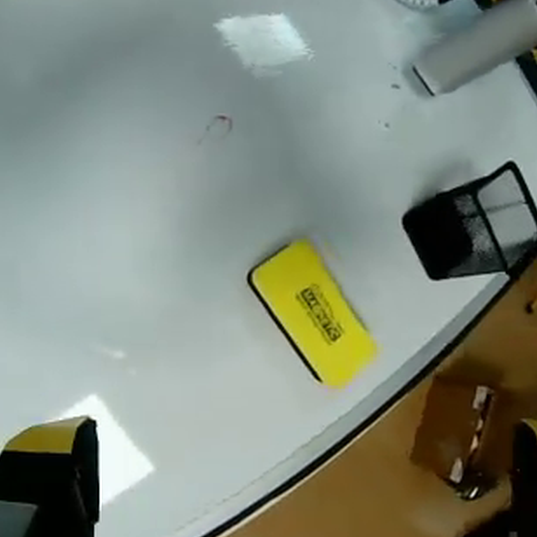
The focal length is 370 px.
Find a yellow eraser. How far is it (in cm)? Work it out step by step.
Location: (293, 285)
Edge pixels: (274, 254), (354, 375)
Apparent size = sqrt((354 - 274)^2 + (375 - 254)^2) = 145 px
Physical size ≈ 11.1 cm
Depth = focal length * physical size / apparent size = 370 * 11.1 / 145 = 28.3 cm
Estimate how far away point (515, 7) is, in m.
0.199
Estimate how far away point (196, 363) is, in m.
0.257
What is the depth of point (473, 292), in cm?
36.7
